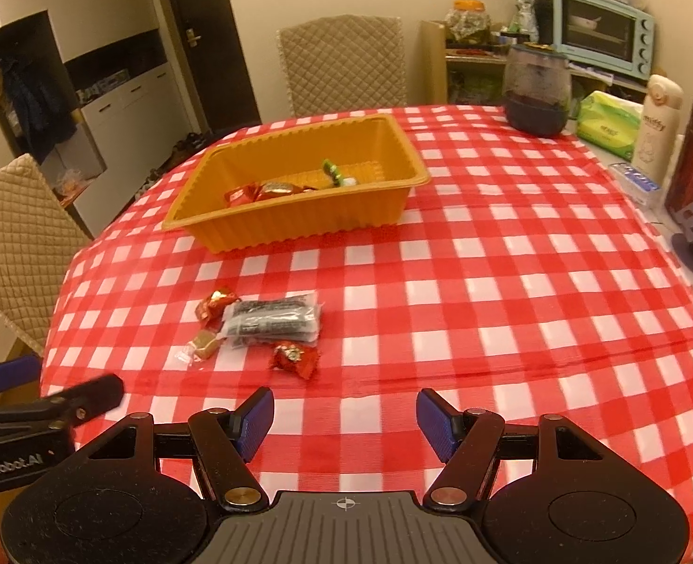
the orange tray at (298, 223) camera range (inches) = 14.1
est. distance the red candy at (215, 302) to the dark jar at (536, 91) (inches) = 22.7
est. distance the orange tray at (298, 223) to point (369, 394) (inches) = 7.6
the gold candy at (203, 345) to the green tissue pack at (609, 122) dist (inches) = 28.6
